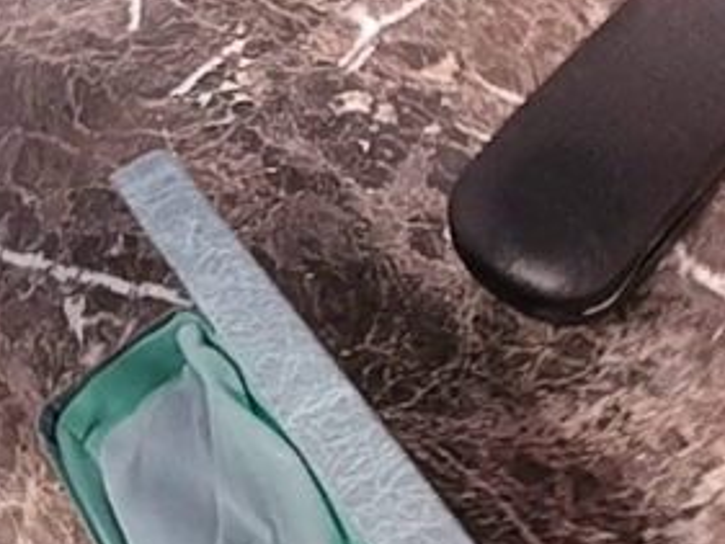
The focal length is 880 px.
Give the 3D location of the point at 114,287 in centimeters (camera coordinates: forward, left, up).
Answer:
(31.5, 9.0, -0.5)

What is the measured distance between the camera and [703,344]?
25.7 cm

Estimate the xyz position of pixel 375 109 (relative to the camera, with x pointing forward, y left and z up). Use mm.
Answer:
(332, -5, 61)

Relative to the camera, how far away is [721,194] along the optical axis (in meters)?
0.28

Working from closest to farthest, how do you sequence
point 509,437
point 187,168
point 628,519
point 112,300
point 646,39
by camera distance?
point 628,519 → point 509,437 → point 646,39 → point 112,300 → point 187,168

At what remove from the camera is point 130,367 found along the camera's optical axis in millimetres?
281

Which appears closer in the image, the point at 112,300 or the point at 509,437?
the point at 509,437

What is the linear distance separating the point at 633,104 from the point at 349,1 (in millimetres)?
148

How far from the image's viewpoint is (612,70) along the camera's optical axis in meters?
0.27

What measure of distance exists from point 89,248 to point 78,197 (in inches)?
1.10

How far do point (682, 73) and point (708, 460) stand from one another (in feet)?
0.40

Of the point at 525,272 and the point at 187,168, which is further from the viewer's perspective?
the point at 187,168

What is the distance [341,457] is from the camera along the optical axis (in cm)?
17.4

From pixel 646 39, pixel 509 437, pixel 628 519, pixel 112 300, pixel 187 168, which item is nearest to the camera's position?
pixel 628 519

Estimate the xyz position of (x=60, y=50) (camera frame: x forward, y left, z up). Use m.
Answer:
(0.397, 0.141, 0.108)

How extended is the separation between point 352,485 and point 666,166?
0.476 ft

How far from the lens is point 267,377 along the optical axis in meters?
0.19

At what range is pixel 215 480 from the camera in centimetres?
25.6

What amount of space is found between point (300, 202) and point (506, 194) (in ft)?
0.28

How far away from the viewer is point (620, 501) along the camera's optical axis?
0.782 feet

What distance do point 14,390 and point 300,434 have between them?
168 mm

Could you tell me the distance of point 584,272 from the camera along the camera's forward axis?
24.6 centimetres

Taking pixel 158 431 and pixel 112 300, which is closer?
pixel 158 431
